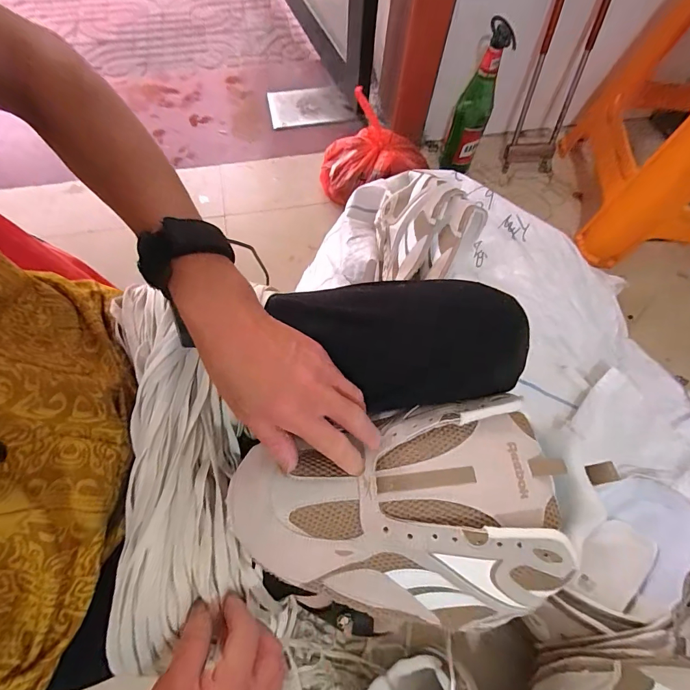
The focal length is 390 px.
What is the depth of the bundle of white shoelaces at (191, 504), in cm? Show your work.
Endpoints: (145, 285), (140, 676)
True size ≈ 29.6 cm
Size in the image = √((145 − 140)² + (676 − 285)²) = 391 px
Distance = focal length × true size / size in the image = 390 × 29.6 / 391 = 29.5 cm
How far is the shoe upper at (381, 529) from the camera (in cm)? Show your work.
Endpoints: (226, 512), (558, 512)
True size ≈ 23.3 cm
Size in the image = 558 − 226 = 332 px
Distance = focal length × true size / size in the image = 390 × 23.3 / 332 = 27.4 cm
